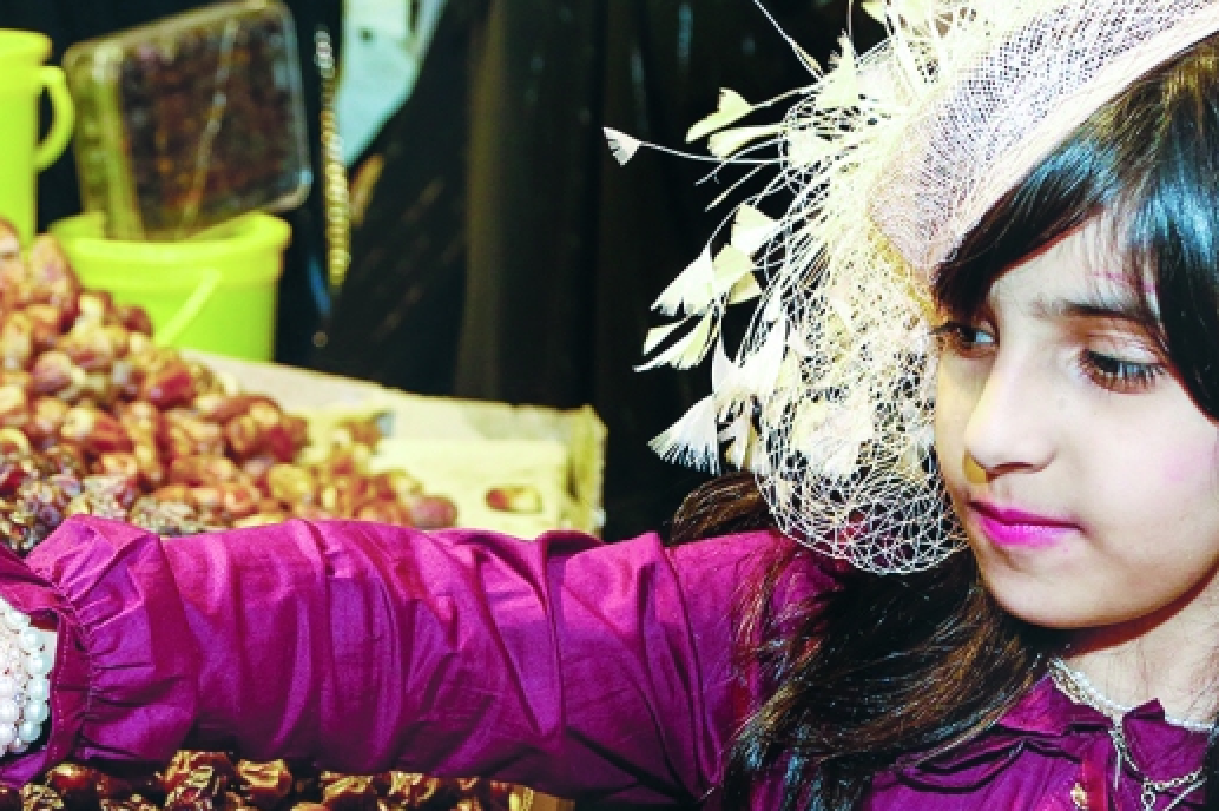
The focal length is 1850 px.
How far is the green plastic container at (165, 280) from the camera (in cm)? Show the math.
Endpoints: (52, 233), (282, 265)
Real size ≈ 36.4 cm
Size in the image = √((282 - 52)² + (265 - 233)²) = 232 px
Depth = focal length · real size / size in the image = 1850 · 36.4 / 232 = 290.3 cm
